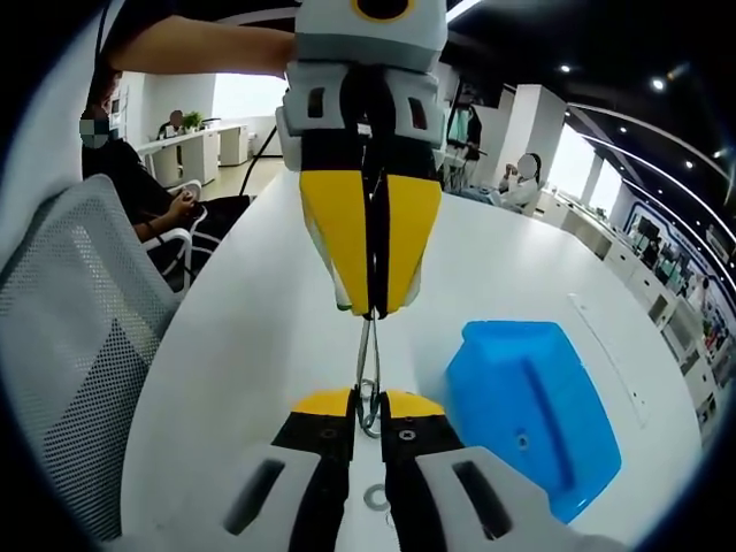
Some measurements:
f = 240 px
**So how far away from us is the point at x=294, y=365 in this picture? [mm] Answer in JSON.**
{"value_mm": 172}

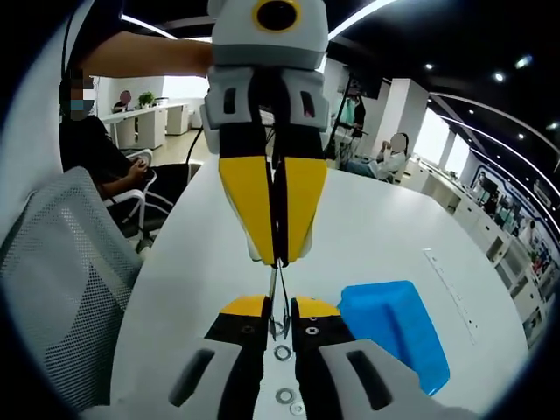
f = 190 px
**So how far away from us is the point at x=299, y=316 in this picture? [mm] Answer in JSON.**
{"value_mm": 84}

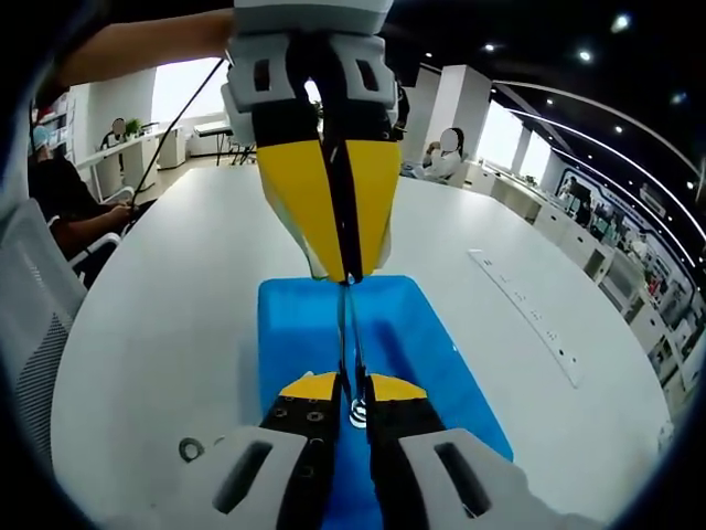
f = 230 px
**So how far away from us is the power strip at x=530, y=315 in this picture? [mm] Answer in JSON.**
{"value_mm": 265}

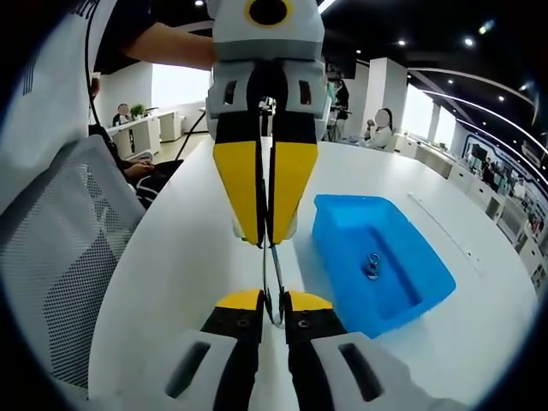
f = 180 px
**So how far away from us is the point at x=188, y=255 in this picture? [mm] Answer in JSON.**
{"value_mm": 184}

